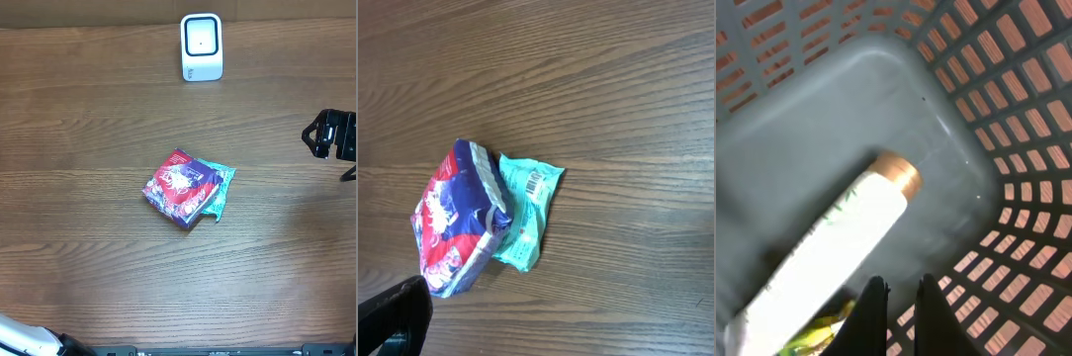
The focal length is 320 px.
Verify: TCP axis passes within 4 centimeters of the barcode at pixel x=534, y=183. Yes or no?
no

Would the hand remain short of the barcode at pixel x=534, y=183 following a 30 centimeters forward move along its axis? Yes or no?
no

